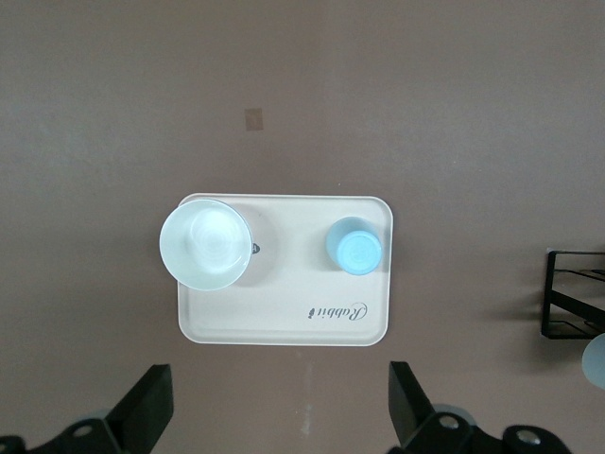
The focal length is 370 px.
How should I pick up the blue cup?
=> Grip it gently by its sides and lift it straight up.
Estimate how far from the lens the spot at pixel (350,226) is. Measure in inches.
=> 18.8 in
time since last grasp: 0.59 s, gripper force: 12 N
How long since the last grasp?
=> It has been 0.59 s since the last grasp.
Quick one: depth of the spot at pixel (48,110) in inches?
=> 20.0 in
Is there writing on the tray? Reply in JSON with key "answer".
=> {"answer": "yes"}
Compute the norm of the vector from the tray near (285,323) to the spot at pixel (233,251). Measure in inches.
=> 5.2 in
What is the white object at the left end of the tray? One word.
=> Bowl
